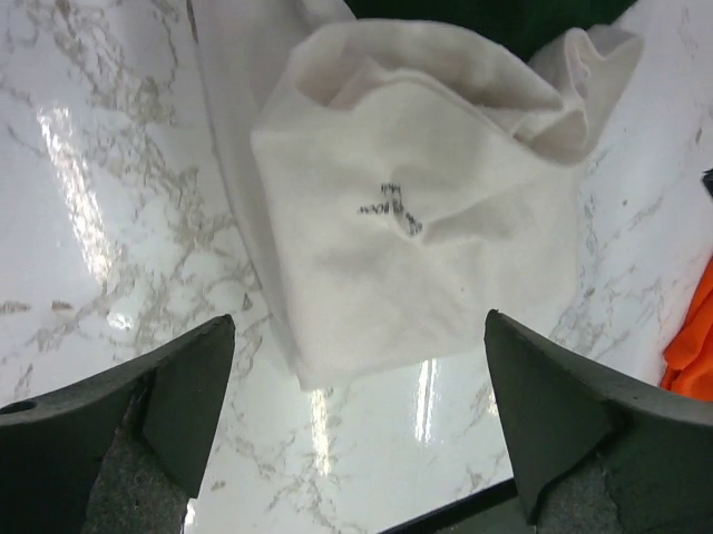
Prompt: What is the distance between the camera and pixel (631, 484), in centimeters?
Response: 6.8 cm

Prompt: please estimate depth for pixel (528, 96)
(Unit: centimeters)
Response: 18.8 cm

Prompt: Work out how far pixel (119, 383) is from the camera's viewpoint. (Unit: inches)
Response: 3.4 in

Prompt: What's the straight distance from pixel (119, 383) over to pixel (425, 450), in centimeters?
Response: 35.0 cm

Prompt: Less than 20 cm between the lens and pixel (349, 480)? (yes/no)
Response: no

